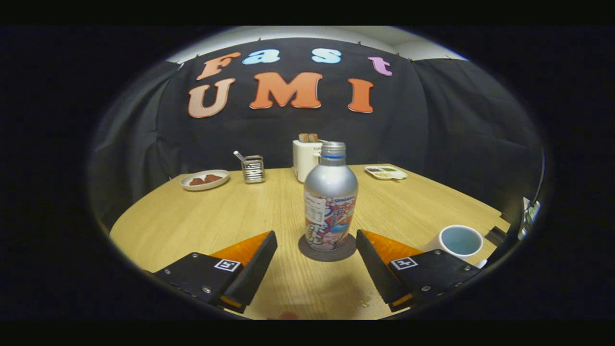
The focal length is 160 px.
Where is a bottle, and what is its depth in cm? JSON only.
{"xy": [332, 184], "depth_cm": 17.5}
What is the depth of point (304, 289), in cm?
14.7
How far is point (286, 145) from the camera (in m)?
0.709
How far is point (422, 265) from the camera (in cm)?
6.7
